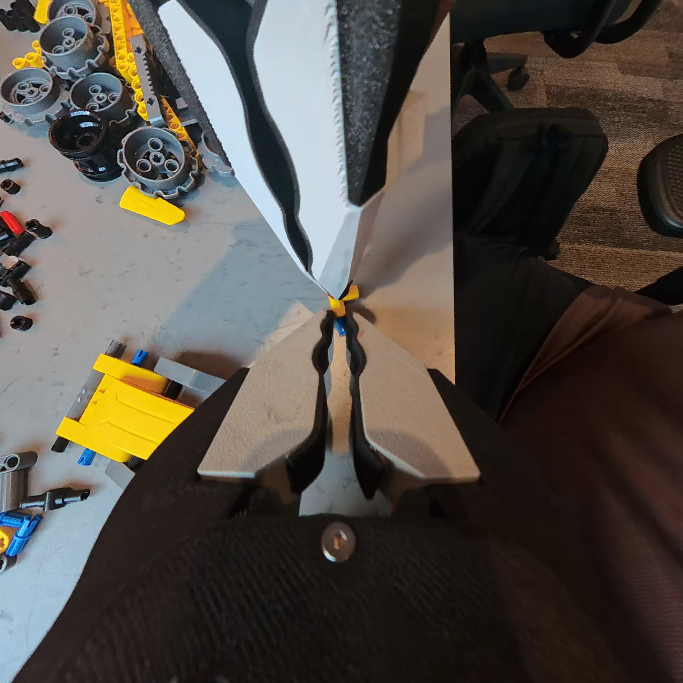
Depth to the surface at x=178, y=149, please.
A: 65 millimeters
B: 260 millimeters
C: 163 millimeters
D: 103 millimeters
C
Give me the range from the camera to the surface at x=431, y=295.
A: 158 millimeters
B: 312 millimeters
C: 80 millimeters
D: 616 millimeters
A
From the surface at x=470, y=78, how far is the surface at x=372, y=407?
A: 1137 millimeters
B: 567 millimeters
A
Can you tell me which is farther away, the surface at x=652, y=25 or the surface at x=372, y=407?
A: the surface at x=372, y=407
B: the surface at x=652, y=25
B
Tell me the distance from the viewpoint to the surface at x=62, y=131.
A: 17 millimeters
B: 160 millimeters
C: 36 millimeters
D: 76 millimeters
B
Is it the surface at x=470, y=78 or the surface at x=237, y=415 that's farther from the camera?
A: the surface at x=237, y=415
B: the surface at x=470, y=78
B
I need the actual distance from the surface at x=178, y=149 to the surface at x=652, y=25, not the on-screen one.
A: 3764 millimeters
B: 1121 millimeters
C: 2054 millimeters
C
